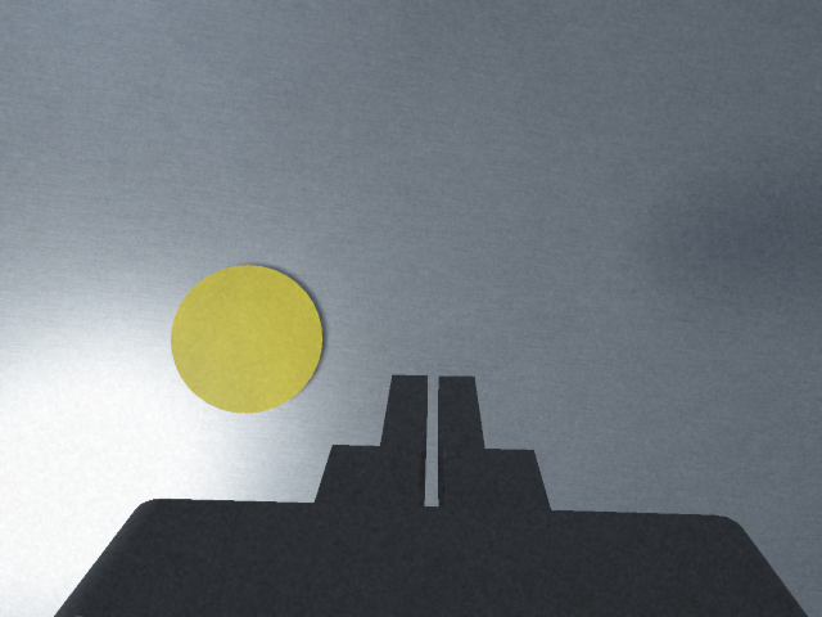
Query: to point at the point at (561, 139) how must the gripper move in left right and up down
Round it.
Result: right 0.08 m, then up 0.06 m
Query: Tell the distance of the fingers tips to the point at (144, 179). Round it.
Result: ~0.26 m
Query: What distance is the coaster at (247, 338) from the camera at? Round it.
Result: ~0.33 m
